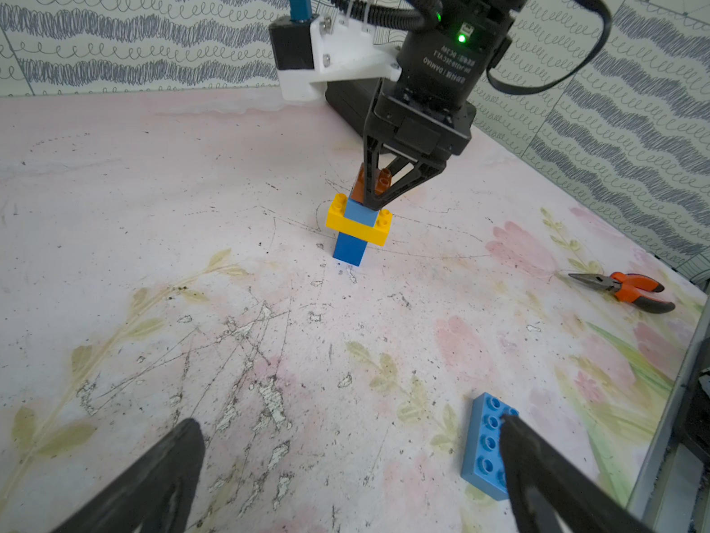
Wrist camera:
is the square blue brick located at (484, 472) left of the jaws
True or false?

false

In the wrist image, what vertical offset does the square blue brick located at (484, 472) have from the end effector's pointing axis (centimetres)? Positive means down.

+13.8

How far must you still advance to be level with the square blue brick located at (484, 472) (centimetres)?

7.0

